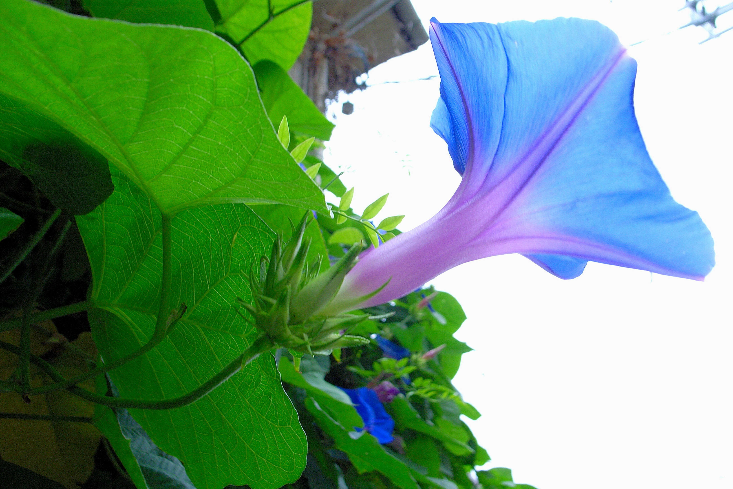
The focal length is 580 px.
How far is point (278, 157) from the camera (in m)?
0.090
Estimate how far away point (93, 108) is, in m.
0.086
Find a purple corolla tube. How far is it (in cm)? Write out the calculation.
Pixel: (537, 165)
Edge pixels: (329, 306), (637, 127)
Span in pixels = √((637 - 329)² + (306 - 127)²) = 356 px
Real span ≈ 6.5 cm
Depth = focal length · real span / span in pixels = 580 · 6.5 / 356 = 10.6 cm
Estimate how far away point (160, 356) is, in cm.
12.3
